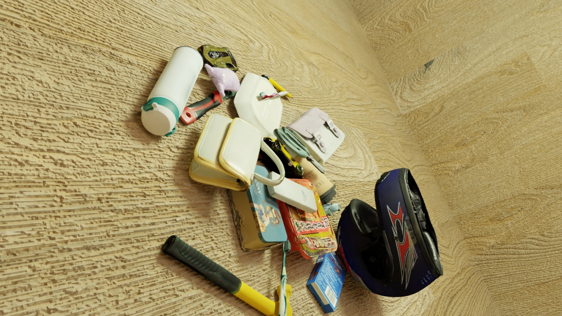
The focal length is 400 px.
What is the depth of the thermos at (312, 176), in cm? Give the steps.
Edges: (297, 155), (330, 201)
Actual size across the line of sight ≈ 14.6 cm
Size in the image = √((330 - 297)² + (201 - 155)²) = 57 px
Distance = focal length × actual size / size in the image = 400 × 14.6 / 57 = 102.5 cm
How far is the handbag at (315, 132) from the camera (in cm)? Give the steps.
Edges: (301, 115), (334, 152)
Actual size across the line of sight ≈ 14.2 cm
Size in the image = √((334 - 301)² + (152 - 115)²) = 50 px
Distance = focal length × actual size / size in the image = 400 × 14.2 / 50 = 113.6 cm
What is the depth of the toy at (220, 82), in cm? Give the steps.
Edges: (205, 64), (223, 97)
Actual size across the line of sight ≈ 8.9 cm
Size in the image = √((223 - 205)² + (97 - 64)²) = 38 px
Distance = focal length × actual size / size in the image = 400 × 8.9 / 38 = 93.7 cm
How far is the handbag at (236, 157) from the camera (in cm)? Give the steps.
Edges: (188, 168), (283, 168)
Actual size across the line of sight ≈ 18.5 cm
Size in the image = 283 - 188 = 95 px
Distance = focal length × actual size / size in the image = 400 × 18.5 / 95 = 77.9 cm
